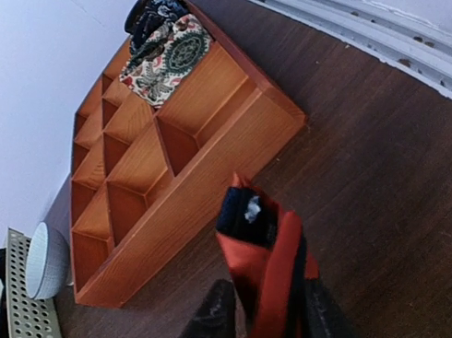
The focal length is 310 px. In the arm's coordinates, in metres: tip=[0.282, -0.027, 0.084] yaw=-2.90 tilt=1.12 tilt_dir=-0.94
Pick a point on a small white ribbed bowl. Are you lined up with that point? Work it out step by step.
Small white ribbed bowl: pixel (48, 258)
Where the gripper would land if lowered vertically: (267, 292)
Error right in the image ≈ -0.348 m
Error up in the image ≈ 0.026 m
Image right, in the arm's axes = (cos(yaw), sin(yaw)) = (cos(-2.90), sin(-2.90)) = (-0.971, -0.239)
Image up, in the arm's axes = (-sin(yaw), cos(yaw)) = (0.239, -0.971)
Move = error right × image right + error up × image up = -0.348 × (-0.971, -0.239) + 0.026 × (0.239, -0.971) = (0.344, 0.058) m
Goal = tip + move = (0.282, -0.027) + (0.344, 0.058) = (0.626, 0.031) m
Length of the move = √(0.344² + 0.058²) = 0.349 m
Lined up (within 0.02 m)? 0.349 ≥ 0.02, so no
